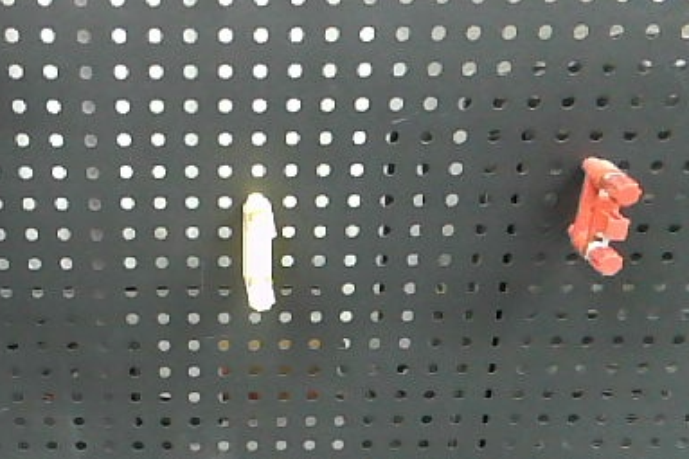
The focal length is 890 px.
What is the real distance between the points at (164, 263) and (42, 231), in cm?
6.2
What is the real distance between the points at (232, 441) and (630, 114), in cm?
25.7
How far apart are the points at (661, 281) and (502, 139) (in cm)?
11.8
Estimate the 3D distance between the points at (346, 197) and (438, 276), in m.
0.065
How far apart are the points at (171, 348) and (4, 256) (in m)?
0.097
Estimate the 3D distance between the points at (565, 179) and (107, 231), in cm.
22.4
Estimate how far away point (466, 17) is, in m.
0.393
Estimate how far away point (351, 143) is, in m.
0.416
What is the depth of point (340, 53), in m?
0.398
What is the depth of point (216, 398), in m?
0.477
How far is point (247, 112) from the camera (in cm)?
41.0
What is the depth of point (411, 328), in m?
0.458
